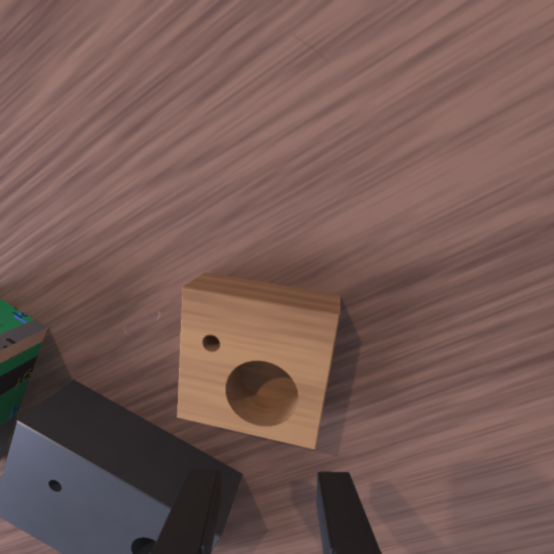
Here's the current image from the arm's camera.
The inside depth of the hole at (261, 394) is 2 cm.
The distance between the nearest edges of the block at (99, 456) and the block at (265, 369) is 4 cm.
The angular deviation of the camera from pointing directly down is 18°.
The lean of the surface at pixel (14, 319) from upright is 0°.
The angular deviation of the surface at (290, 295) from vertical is 0°.
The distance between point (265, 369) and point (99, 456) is 9 cm.
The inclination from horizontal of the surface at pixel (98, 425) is 90°.
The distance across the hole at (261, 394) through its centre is 3 cm.
